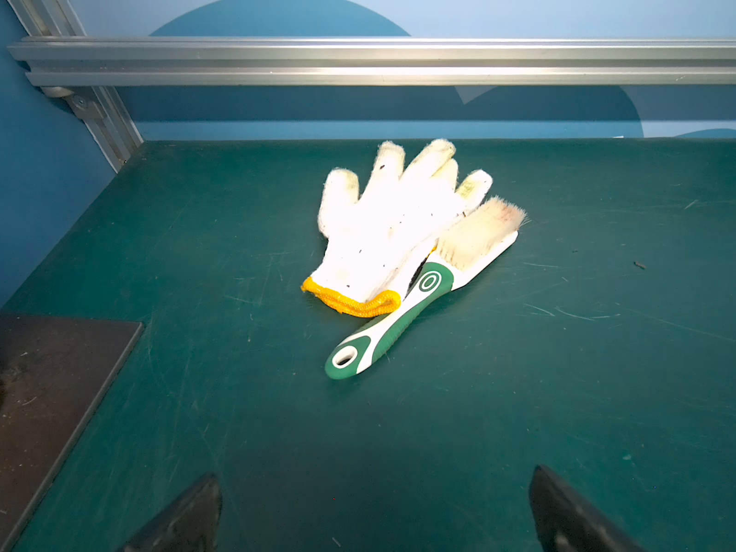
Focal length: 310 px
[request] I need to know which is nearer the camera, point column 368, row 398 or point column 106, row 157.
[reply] Point column 368, row 398
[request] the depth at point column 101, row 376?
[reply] 17.9 centimetres
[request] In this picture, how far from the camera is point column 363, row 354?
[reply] 17.4 centimetres
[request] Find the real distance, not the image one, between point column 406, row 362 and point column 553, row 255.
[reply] 14.8 centimetres
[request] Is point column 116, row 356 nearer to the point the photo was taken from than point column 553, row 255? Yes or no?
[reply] Yes
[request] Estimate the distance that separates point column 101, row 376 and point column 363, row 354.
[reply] 15.1 centimetres
